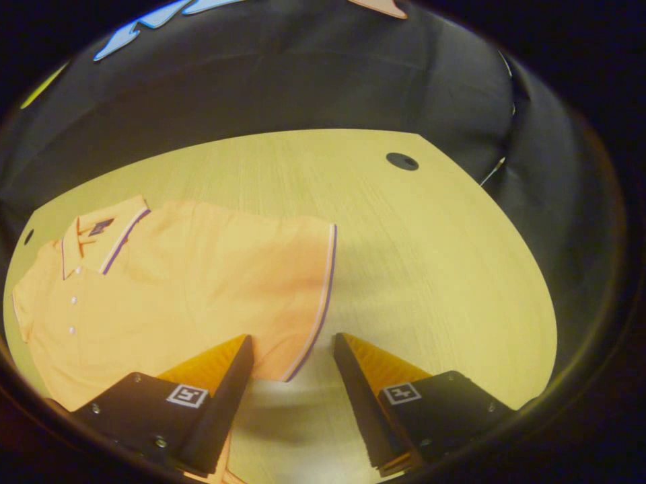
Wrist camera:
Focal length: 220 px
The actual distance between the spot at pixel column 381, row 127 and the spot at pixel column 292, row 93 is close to 20 cm.
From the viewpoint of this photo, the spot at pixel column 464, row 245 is 19 cm away.
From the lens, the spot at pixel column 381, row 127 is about 40 cm away.
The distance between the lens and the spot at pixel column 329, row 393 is 10 cm.
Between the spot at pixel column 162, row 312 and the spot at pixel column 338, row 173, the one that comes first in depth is the spot at pixel column 162, row 312.
